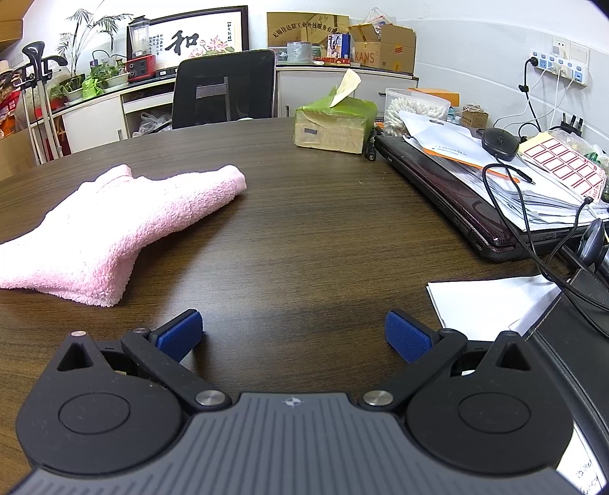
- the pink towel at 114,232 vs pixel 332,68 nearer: the pink towel at 114,232
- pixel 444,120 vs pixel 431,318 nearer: pixel 431,318
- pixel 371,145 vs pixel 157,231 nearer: pixel 157,231
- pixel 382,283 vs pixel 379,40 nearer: pixel 382,283
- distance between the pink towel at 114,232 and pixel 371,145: 31.5 cm
